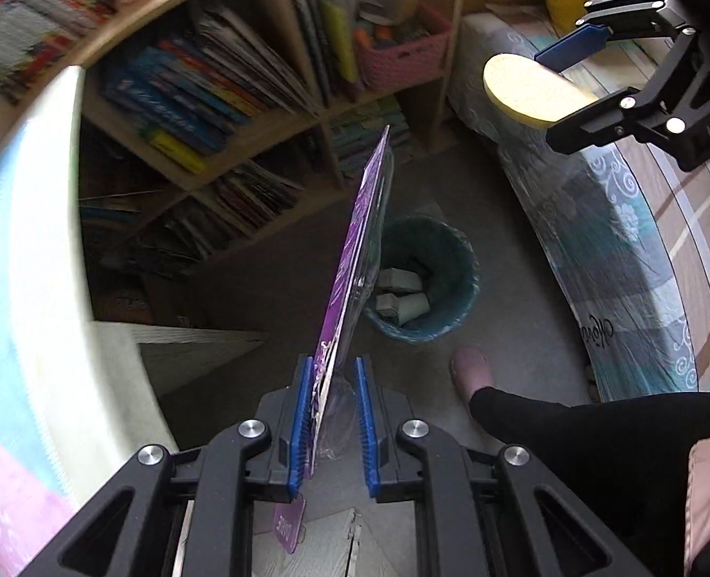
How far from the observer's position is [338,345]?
0.382ft

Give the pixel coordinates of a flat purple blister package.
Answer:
[360,257]

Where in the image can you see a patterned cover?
(652, 257)

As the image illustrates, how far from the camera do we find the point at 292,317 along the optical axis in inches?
34.67

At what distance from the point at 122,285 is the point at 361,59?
0.67m

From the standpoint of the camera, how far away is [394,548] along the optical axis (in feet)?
2.45

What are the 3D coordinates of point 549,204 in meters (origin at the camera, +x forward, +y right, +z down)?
(0.622, 0.435, -0.186)

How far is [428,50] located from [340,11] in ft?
0.65

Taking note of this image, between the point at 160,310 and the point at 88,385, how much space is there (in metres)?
0.58

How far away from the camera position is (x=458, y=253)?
0.64 meters

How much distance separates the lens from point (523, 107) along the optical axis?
0.12 meters

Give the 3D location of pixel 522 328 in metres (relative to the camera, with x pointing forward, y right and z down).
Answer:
(0.836, 0.472, 0.111)

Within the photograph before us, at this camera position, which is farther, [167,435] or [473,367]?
[473,367]

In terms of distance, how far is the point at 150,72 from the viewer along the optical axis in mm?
332

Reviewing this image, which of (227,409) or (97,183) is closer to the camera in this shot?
(97,183)

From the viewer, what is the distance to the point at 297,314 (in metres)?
0.88

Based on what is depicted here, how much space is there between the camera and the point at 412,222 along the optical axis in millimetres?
638

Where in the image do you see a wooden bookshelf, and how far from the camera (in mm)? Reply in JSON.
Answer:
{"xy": [272, 129], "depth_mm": 556}

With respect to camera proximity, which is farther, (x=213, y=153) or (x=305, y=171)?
(x=305, y=171)

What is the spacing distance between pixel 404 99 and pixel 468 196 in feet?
1.10
